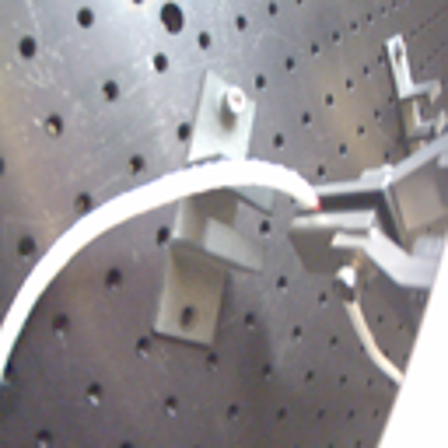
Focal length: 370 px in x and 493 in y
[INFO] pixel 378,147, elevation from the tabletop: 0.0 centimetres
